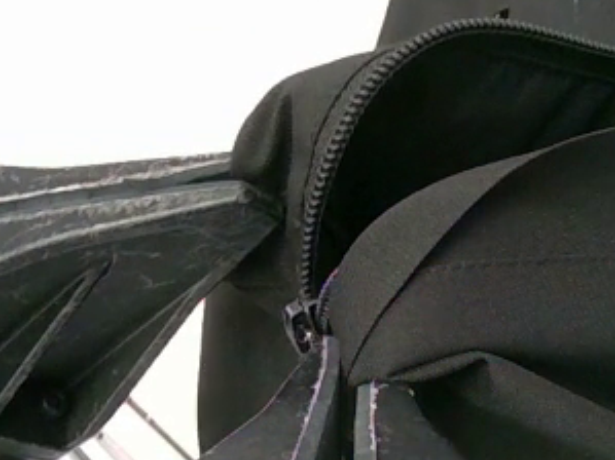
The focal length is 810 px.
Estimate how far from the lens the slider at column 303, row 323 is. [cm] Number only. 14.9
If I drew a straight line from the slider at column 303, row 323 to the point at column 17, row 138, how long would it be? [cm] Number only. 67.1
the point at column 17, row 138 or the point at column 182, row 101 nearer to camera point at column 182, row 101
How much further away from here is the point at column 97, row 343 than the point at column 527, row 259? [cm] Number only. 5.6
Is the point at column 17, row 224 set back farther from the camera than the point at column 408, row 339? Yes.
